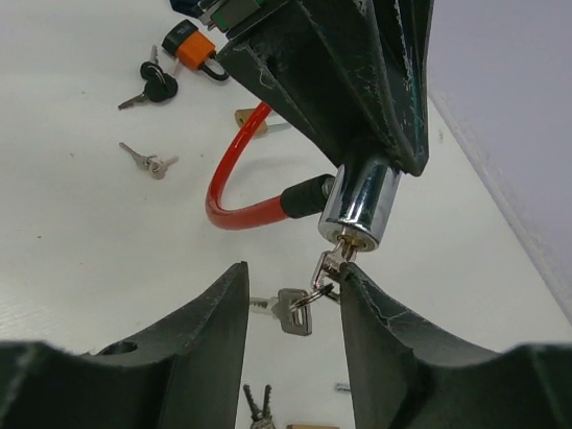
Input: Determine whether the chrome cylinder at (x=361, y=203) or the orange padlock at (x=192, y=48) is closer to the camera.
Output: The chrome cylinder
Input: What's the depth of the key at (x=331, y=267) in this frame, in inches?
Output: 5.7 inches
Input: Relative to the camera, is the spot at (x=476, y=3) farther off than the spot at (x=58, y=3)?
Output: Yes
Input: Which one is deeper in the image, the spot at (x=495, y=142) or the spot at (x=372, y=201)?
Output: The spot at (x=495, y=142)
